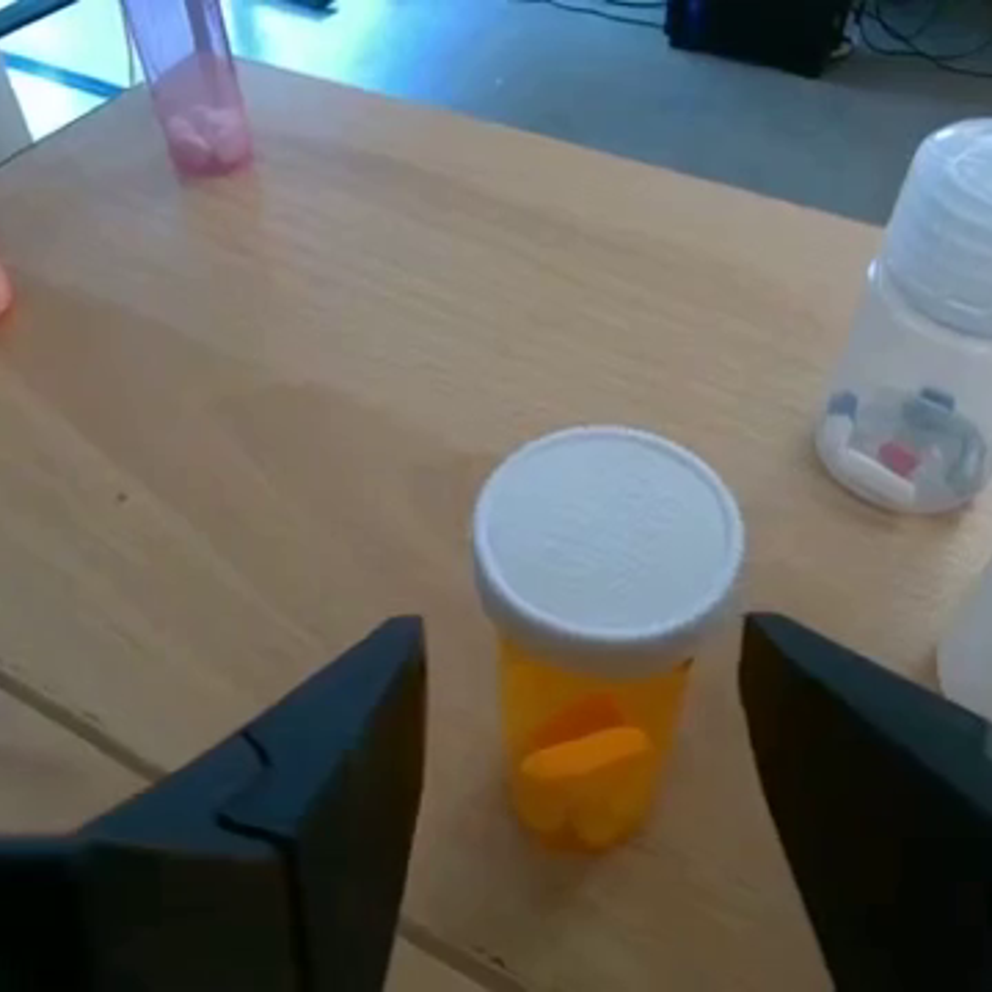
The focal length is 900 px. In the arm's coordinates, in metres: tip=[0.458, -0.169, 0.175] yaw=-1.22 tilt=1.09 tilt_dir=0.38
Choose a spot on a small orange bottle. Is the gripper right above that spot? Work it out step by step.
Small orange bottle: at (599, 662)
Spot straight below the gripper: (600, 647)
Gap right in the picture ≈ -0.001 m
Gap up in the picture ≈ -0.015 m
Picture right, in the arm's axes = (cos(yaw), sin(yaw)) = (cos(-1.22), sin(-1.22)) = (0.344, -0.939)
Picture up, in the arm's axes = (-sin(yaw), cos(yaw)) = (0.939, 0.344)
Move = gap right × picture right + gap up × picture up = -0.001 × (0.344, -0.939) + (-0.015) × (0.939, 0.344) = (-0.014, -0.004) m
Target = tip + move = (0.458, -0.169) + (-0.014, -0.004) = (0.444, -0.173) m
Length of the move = √((-0.014)² + (-0.004)²) = 0.015 m
Lined up (within 0.02 m)? 0.015 < 0.02, so yes
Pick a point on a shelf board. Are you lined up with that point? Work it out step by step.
Shelf board: at (166, 414)
Spot straight below the gripper: (600, 647)
Gap right in the picture ≈ -0.084 m
Gap up in the picture ≈ 0.074 m
Picture right, in the arm's axes = (cos(yaw), sin(yaw)) = (cos(-1.22), sin(-1.22)) = (0.344, -0.939)
Picture up, in the arm's axes = (-sin(yaw), cos(yaw)) = (0.939, 0.344)
Move = gap right × picture right + gap up × picture up = -0.084 × (0.344, -0.939) + 0.074 × (0.939, 0.344) = (0.041, 0.104) m
Target = tip + move = (0.458, -0.169) + (0.041, 0.104) = (0.499, -0.065) m
Length of the move = √(0.041² + 0.104²) = 0.112 m
Lined up (within 0.02 m)? 0.112 ≥ 0.02, so no
